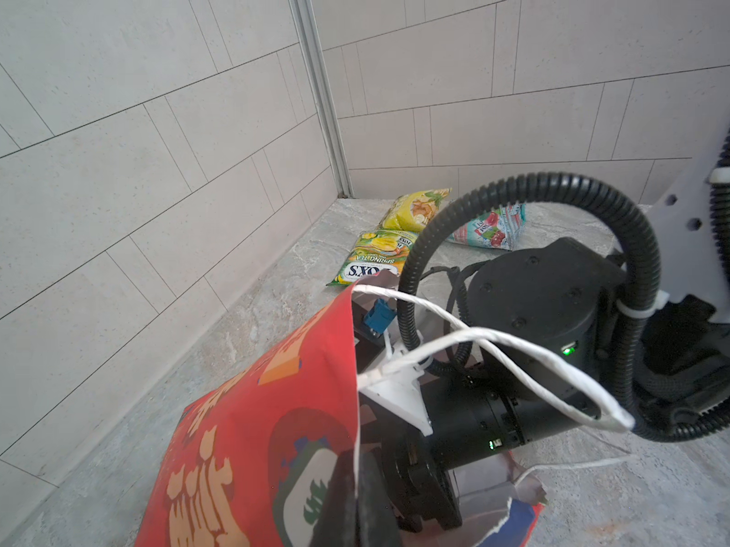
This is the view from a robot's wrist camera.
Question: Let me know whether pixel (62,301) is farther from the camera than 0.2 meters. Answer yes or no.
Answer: Yes

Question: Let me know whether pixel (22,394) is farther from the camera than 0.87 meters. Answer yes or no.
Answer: No

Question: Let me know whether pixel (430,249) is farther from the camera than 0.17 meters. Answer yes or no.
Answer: No

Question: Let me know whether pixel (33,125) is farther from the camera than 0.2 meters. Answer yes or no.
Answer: Yes

